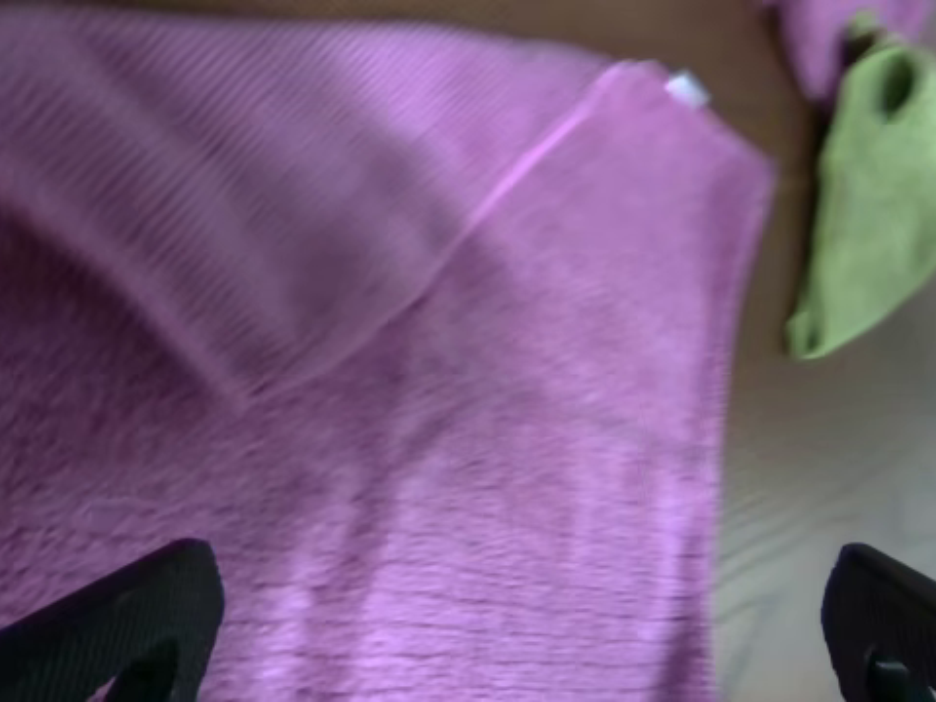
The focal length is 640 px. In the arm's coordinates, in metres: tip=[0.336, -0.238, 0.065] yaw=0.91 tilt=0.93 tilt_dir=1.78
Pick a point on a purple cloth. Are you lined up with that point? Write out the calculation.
Purple cloth: at (320, 264)
Going straight down, the gripper lands at: (305, 538)
Error right in the image ≈ -0.001 m
Error up in the image ≈ 0.069 m
Image right, in the arm's axes = (cos(yaw), sin(yaw)) = (cos(0.91), sin(0.91)) = (0.614, 0.790)
Image up, in the arm's axes = (-sin(yaw), cos(yaw)) = (-0.790, 0.614)
Move = error right × image right + error up × image up = -0.001 × (0.614, 0.790) + 0.069 × (-0.790, 0.614) = (-0.055, 0.042) m
New position = tip + move = (0.336, -0.238) + (-0.055, 0.042) = (0.281, -0.196) m
Length of the move = √((-0.055)² + 0.042²) = 0.069 m
Lined up (within 0.02 m)? 0.069 ≥ 0.02, so no
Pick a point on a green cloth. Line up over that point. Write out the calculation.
Green cloth: at (909, 153)
Going straight down, the gripper lands at: (305, 538)
Error right in the image ≈ 0.342 m
Error up in the image ≈ 0.212 m
Image right, in the arm's axes = (cos(yaw), sin(yaw)) = (cos(0.91), sin(0.91)) = (0.614, 0.790)
Image up, in the arm's axes = (-sin(yaw), cos(yaw)) = (-0.790, 0.614)
Move = error right × image right + error up × image up = 0.342 × (0.614, 0.790) + 0.212 × (-0.790, 0.614) = (0.043, 0.400) m
New position = tip + move = (0.336, -0.238) + (0.043, 0.400) = (0.379, 0.162) m
Length of the move = √(0.043² + 0.400²) = 0.402 m
Lined up to begin with (within 0.02 m)? 0.402 ≥ 0.02, so no
